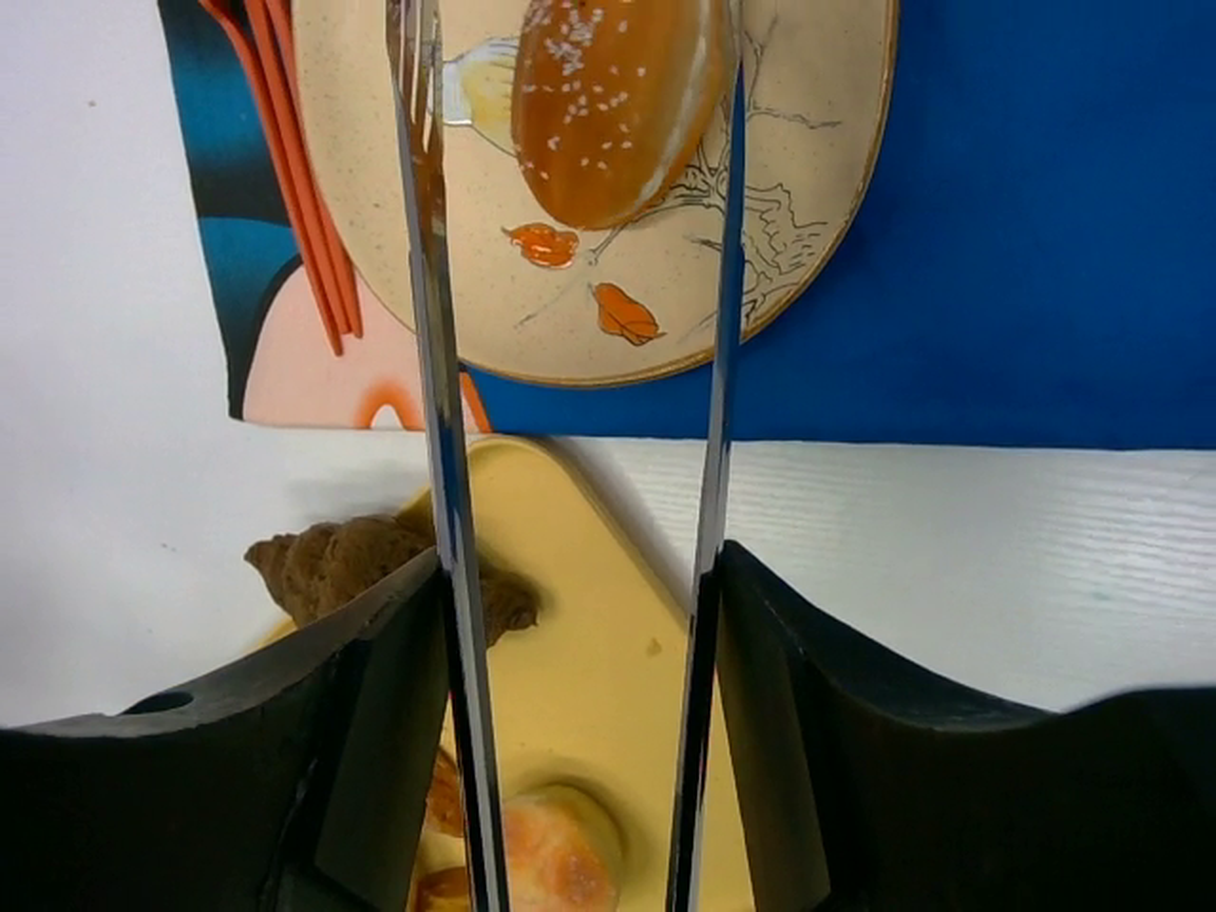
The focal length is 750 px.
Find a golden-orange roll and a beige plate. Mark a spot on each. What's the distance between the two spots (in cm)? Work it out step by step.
Golden-orange roll: pixel (618, 95), depth ≈ 18.6 cm
Beige plate: pixel (817, 209), depth ≈ 20.0 cm
Offset across the image ≈ 5.8 cm
Depth offset = 20.0 - 18.6 = 1.4 cm
Total distance = √(offset across the image² + depth offset²) = √(5.8² + 1.4²) = 6.0 cm
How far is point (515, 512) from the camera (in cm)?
29.7
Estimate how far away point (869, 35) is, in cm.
18.0
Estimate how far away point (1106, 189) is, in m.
0.185
